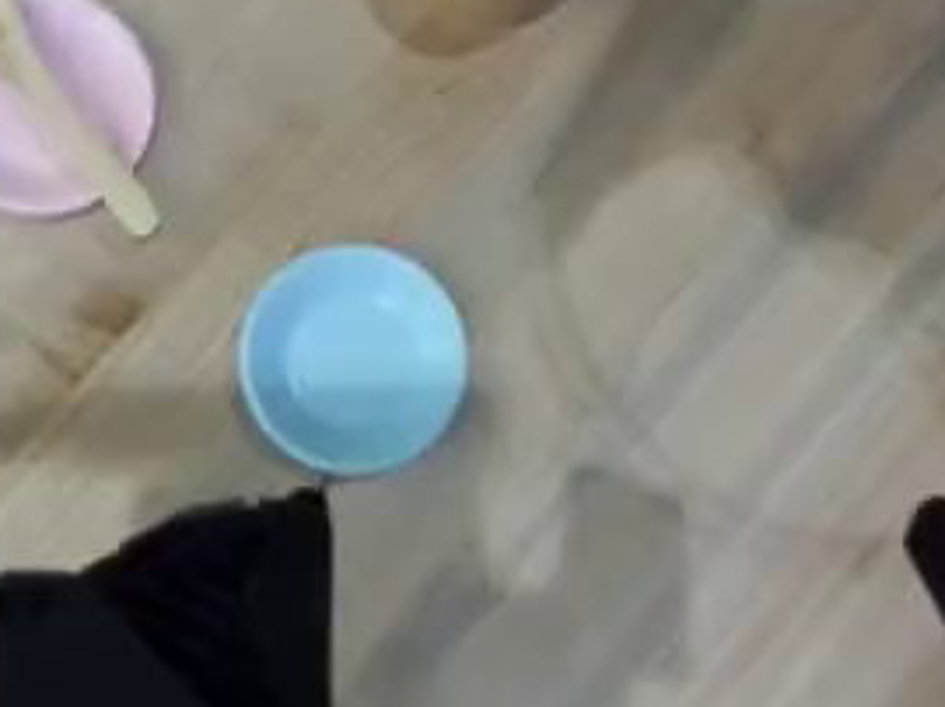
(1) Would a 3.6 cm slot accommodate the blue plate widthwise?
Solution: Nope.
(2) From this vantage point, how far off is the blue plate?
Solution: 44.3 cm.
